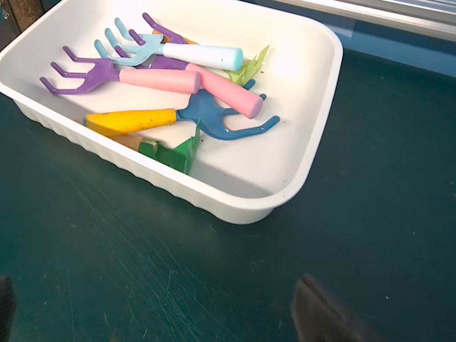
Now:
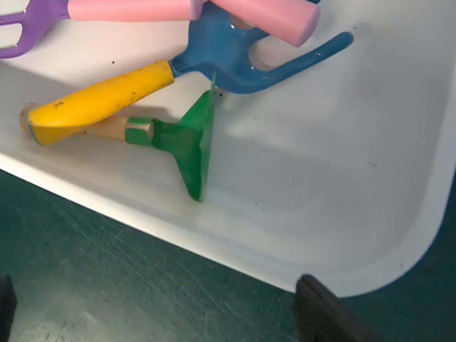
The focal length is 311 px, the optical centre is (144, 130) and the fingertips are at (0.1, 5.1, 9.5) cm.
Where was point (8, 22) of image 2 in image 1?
[74, 77]
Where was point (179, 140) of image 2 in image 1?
[172, 157]
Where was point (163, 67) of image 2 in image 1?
[172, 111]
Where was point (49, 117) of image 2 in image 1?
[97, 119]
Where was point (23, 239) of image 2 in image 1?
[45, 206]
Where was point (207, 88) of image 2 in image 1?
[193, 135]
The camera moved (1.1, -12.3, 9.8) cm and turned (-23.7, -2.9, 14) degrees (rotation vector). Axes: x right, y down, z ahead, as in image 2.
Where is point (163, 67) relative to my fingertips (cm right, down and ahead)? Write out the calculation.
In image 1: (172, 111)
Lens distortion: small
Corrected for the turn = (172, 111) rotated by (23.7, 2.9, -14) degrees = (169, -39)
Shift in y = -39 − 67 = -106 px
Pixels from centre = -39 − 130 = -169 px
Depth = (focal length × move down − pixels from centre × move ahead) / shift = (311 × (-12.3) − (-169) × 9.8) / (-106) = (-3825.3 − (-1656.2)) / (-106) = -2169.1 / (-106) = 20.5 cm
Right of the camera ≈ 1.3 cm
Down from the camera ≈ -3.9 cm
Offset = (right, down, depth) − fingertips = (1.3, -3.9, 20.5) − (0.1, 5.1, 9.5) = (1.2, -9.0, 11.0) cm
Would the fingertips close on that exact spot? no
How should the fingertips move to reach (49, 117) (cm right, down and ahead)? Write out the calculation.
In image 1: (97, 119)
Lens distortion: small
Corrected for the turn = (97, 119) rotated by (23.7, 2.9, -14) degrees = (91, -6)
Shift in y = -6 − 117 = -123 px
Pixels from centre = -6 − 130 = -136 px
Depth = (focal length × move down − pixels from centre × move ahead) / shift = (311 × (-12.3) − (-136) × 9.8) / (-123) = (-3825.3 − (-1332.8)) / (-123) = -2492.5 / (-123) = 20.3 cm
Right of the camera = (x − centre x) × depth / focal length = (49 − 144) × 20.3 / 311 = -6.2 cm
Down from the camera = (y − centre y) × depth / focal length = (117 − 130) × 20.3 / 311 = -0.8 cm
Offset = (right, down, depth) − fingertips = (-6.2, -0.8, 20.3) − (0.1, 5.1, 9.5) = (-6.3, -5.9, 10.8) cm
Would the fingertips close on that exact spot? no
